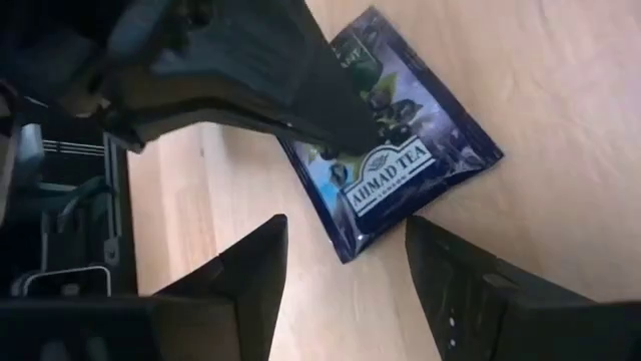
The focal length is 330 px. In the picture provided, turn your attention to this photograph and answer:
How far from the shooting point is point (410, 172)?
11.1 centimetres

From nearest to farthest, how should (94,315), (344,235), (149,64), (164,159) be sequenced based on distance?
(94,315) < (149,64) < (344,235) < (164,159)

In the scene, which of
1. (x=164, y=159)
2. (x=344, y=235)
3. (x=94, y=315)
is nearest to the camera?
(x=94, y=315)

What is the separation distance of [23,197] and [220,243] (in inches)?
6.40

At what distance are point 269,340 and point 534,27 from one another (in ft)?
0.37

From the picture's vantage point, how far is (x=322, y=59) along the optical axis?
0.335 ft

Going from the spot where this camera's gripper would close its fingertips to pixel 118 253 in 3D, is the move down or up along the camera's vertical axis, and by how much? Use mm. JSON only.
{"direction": "down", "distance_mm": 34}

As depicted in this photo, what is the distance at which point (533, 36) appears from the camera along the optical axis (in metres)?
0.09

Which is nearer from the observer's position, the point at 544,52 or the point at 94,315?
the point at 94,315

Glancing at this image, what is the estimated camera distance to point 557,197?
8.9cm

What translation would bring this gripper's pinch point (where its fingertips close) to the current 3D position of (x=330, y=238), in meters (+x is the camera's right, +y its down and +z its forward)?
(-0.006, 0.004, 0.019)

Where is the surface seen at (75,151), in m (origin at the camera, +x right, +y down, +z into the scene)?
(-0.194, -0.022, 0.256)

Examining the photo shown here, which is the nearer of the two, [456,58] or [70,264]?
[456,58]

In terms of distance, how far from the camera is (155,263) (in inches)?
8.29

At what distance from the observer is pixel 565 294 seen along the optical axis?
0.195ft

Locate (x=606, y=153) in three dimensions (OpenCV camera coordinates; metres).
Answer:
(0.074, -0.007, 0.083)

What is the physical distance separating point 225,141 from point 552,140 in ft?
0.47

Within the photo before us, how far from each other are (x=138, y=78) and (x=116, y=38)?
1.3 centimetres

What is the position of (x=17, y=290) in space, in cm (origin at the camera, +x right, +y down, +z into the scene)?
(-17.5, 6.4, 18.7)

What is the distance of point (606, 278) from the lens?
0.269ft

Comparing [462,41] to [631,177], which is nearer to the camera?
[631,177]

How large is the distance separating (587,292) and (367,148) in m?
0.07

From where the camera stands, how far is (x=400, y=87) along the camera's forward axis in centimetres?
11.5

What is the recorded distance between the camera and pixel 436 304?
8.5 cm

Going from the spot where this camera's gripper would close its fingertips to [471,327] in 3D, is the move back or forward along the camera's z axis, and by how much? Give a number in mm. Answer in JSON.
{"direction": "back", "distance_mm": 39}

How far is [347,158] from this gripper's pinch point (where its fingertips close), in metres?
0.03

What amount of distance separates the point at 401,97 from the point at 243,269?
0.265 feet
